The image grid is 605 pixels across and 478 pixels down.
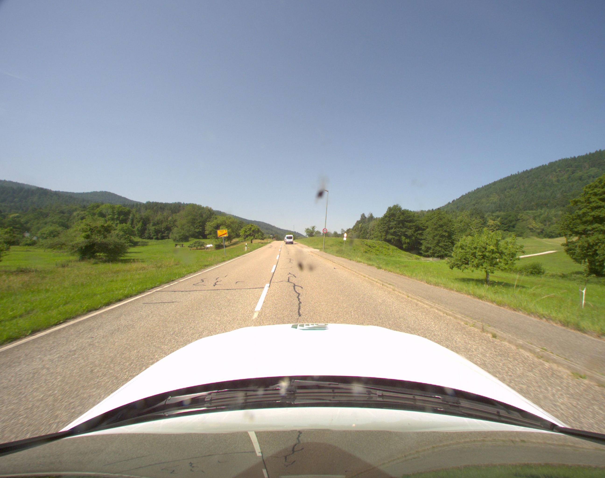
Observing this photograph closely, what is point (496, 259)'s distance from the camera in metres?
19.5

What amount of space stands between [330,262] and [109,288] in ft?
35.3

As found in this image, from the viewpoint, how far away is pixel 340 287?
7199mm

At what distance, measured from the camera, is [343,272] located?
10.4 meters

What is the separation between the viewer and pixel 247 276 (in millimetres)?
9677

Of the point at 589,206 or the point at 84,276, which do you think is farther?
the point at 589,206

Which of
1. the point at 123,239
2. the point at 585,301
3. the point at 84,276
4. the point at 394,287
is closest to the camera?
the point at 394,287

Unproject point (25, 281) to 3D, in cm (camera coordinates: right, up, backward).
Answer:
(-1045, -161, -842)

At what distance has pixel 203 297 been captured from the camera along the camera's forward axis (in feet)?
20.6

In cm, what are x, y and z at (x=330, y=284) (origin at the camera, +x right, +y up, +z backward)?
(81, -155, -761)

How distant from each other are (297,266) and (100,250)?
51.1m

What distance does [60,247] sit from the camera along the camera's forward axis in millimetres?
39800

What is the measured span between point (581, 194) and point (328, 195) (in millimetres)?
37858

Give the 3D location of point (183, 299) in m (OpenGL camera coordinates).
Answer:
(-3.33, -1.64, -6.10)

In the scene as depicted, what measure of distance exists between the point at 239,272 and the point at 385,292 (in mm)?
6982

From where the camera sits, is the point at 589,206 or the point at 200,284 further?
the point at 589,206

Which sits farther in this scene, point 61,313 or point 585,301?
point 585,301

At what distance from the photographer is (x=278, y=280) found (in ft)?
28.1

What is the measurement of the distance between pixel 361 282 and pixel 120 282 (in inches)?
362

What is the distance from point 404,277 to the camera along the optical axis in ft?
28.3

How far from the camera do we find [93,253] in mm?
47435

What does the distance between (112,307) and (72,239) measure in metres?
50.3

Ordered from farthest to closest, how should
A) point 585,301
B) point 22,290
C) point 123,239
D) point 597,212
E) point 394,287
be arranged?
point 123,239, point 597,212, point 585,301, point 22,290, point 394,287
